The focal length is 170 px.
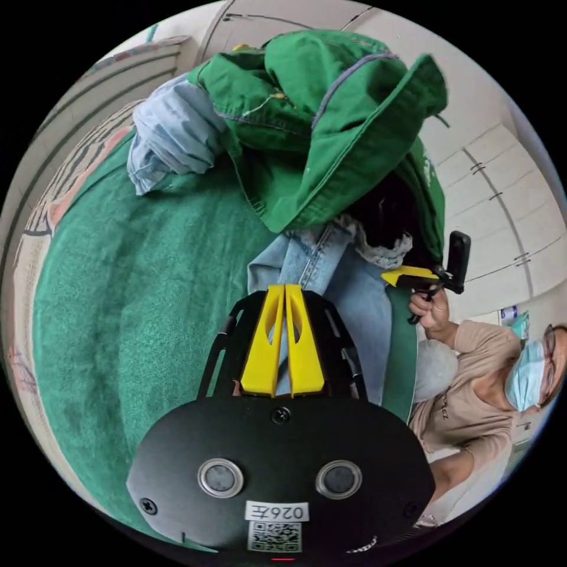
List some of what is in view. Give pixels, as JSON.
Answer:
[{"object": "green-covered bed", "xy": [135, 308]}]

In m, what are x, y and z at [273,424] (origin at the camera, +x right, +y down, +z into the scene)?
(-0.004, 0.045, 0.044)

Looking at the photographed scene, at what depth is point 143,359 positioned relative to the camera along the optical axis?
194mm

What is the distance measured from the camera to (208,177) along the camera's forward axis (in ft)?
0.953

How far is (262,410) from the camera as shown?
48 millimetres

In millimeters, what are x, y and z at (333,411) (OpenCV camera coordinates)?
(17, 43, 48)

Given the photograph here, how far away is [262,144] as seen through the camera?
0.212 m

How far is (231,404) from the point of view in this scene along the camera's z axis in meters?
0.049

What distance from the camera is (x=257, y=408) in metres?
0.049

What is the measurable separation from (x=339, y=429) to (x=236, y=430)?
0.112 ft

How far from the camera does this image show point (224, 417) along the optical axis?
4.5cm

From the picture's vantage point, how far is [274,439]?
4.0 cm
